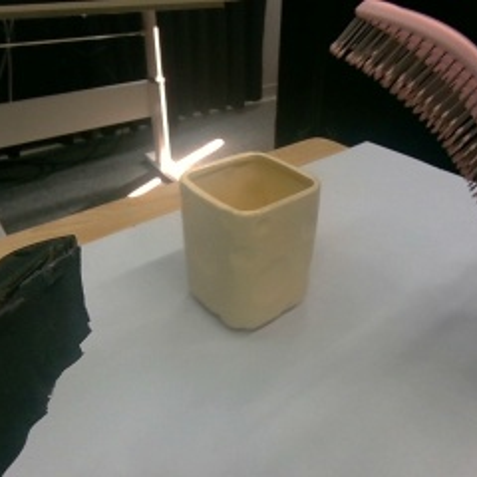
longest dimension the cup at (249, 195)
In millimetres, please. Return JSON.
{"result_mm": 139}
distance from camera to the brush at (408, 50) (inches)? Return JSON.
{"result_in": 7.1}
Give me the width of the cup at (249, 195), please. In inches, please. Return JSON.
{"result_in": 3.7}
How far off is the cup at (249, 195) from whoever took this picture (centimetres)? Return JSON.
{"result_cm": 36.6}
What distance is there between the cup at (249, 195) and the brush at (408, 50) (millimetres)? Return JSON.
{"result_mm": 202}
